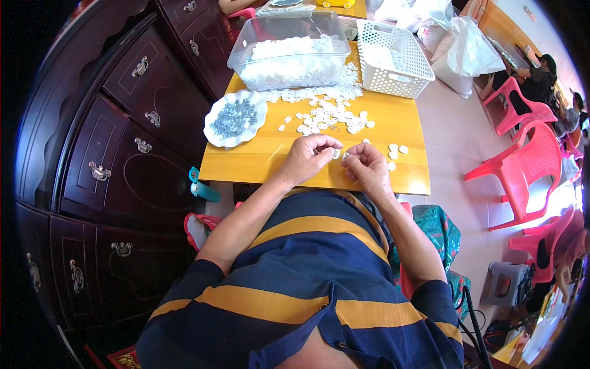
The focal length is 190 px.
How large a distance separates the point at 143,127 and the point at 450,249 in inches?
48.06

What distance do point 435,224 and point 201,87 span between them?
1151mm

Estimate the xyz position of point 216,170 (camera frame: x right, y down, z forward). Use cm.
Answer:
(-23.3, -3.8, 44.2)

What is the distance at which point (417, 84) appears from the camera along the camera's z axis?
40.2 cm

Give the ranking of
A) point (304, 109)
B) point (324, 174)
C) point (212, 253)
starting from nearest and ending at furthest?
point (212, 253)
point (324, 174)
point (304, 109)

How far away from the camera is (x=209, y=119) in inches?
18.30

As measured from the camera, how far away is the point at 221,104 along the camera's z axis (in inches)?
18.84

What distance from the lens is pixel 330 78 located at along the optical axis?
0.45 metres

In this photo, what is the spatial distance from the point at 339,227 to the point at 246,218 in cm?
17.1

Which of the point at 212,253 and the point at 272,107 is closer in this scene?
the point at 212,253

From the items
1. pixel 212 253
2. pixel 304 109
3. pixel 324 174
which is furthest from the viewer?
pixel 304 109

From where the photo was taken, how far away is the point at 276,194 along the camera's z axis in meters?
0.34

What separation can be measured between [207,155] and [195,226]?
47.1 centimetres

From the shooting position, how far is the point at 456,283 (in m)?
0.50

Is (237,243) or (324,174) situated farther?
(324,174)

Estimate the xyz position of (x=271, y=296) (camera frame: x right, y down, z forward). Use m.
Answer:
(-0.042, 0.128, 0.191)

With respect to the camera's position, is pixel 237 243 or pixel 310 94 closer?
pixel 237 243

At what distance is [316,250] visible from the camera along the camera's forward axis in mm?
275

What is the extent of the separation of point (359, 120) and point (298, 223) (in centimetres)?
30.4

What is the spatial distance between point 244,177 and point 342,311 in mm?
357

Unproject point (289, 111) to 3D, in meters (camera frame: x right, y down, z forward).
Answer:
(-0.048, -0.197, 0.478)

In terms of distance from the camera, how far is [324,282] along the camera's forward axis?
8.77 inches

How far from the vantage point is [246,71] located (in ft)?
1.42
